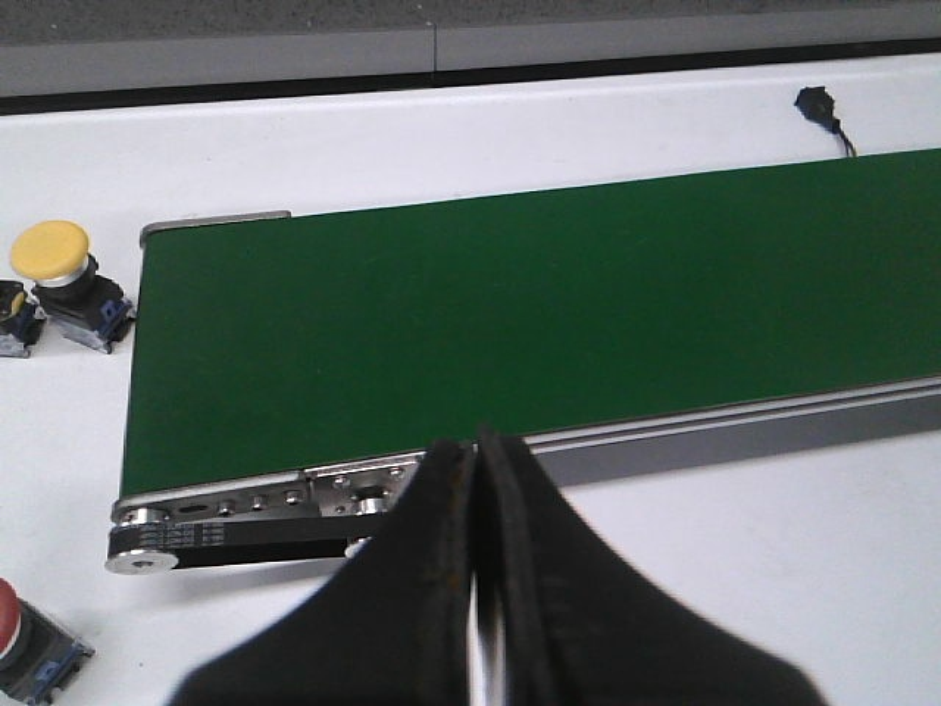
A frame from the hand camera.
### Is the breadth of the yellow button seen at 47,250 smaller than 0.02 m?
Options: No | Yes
No

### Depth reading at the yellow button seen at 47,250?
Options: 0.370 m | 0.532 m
0.370 m

